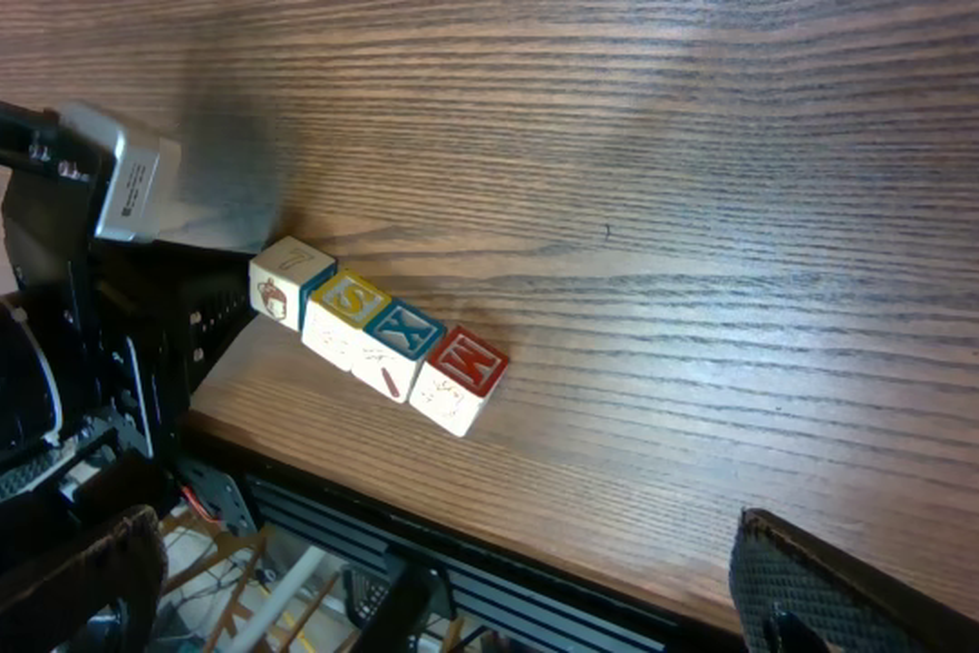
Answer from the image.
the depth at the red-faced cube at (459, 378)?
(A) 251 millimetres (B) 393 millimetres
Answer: A
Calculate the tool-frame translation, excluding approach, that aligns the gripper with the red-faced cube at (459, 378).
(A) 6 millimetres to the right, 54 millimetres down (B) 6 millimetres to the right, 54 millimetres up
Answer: A
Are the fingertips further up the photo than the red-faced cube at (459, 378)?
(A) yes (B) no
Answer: B
